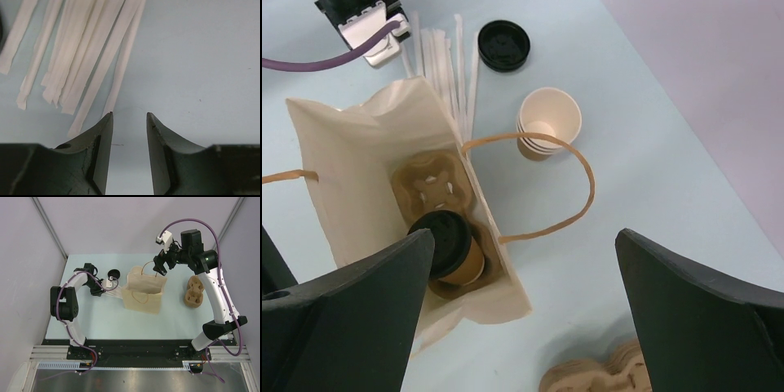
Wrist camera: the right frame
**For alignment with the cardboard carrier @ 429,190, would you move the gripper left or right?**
To center on the cardboard carrier @ 429,190, the arm must translate left.

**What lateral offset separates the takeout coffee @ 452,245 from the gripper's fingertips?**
The left/right displacement of the takeout coffee @ 452,245 relative to the tool tip is 8.9 centimeters to the left.

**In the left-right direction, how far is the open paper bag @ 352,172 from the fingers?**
Measured left/right from the fingertips, the open paper bag @ 352,172 sits 18.1 centimeters to the left.

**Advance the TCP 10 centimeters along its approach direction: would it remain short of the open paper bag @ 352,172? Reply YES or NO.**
YES

